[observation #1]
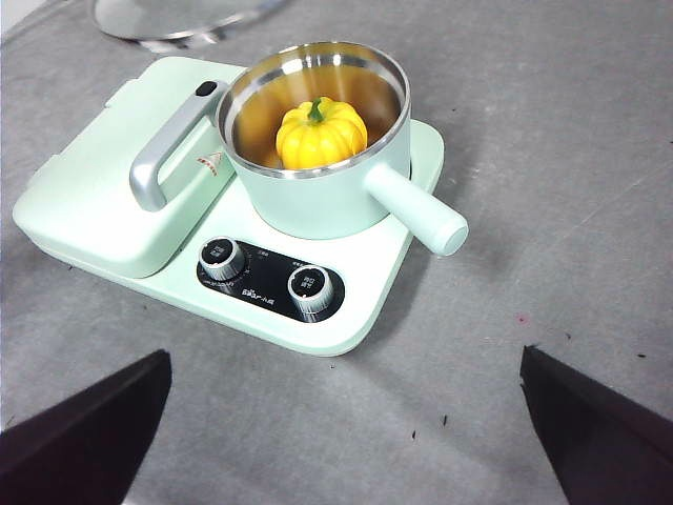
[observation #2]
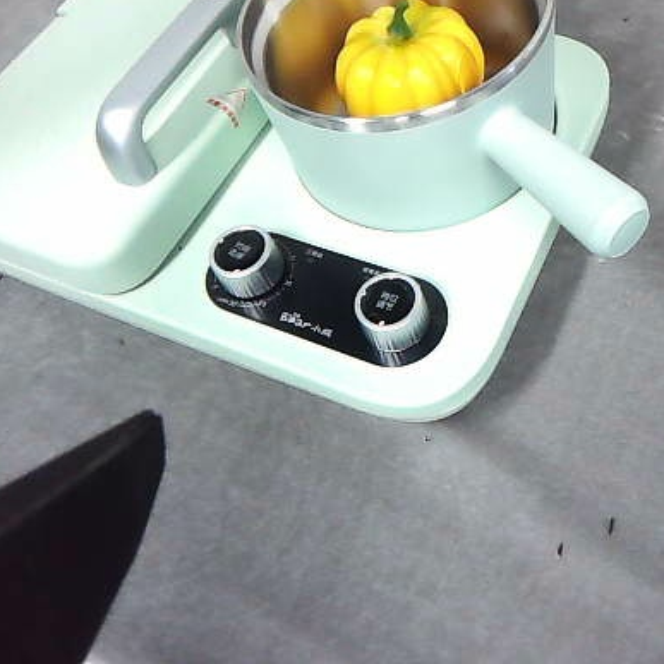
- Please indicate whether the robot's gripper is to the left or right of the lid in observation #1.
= right
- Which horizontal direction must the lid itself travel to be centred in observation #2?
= right
